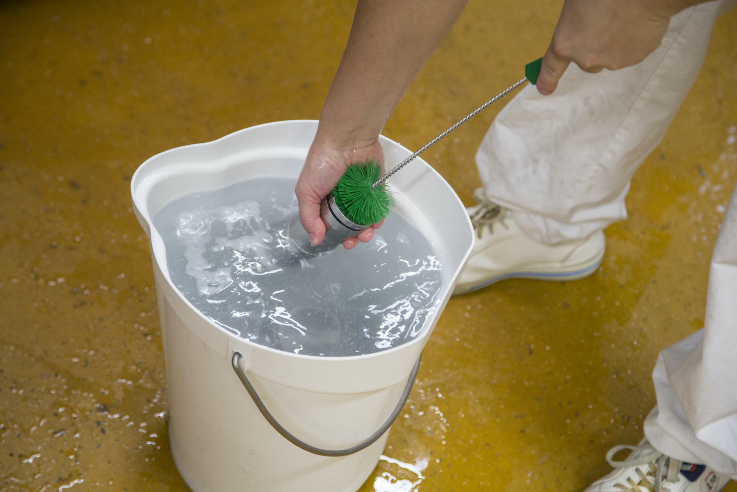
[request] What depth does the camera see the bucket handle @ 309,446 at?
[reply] 74.2 cm.
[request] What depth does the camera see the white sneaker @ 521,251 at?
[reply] 112.8 cm.
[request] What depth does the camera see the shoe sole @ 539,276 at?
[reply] 115.8 cm.
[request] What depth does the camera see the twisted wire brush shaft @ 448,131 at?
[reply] 77.0 cm.
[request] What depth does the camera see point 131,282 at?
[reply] 106.1 cm.
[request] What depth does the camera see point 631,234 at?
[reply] 125.6 cm.
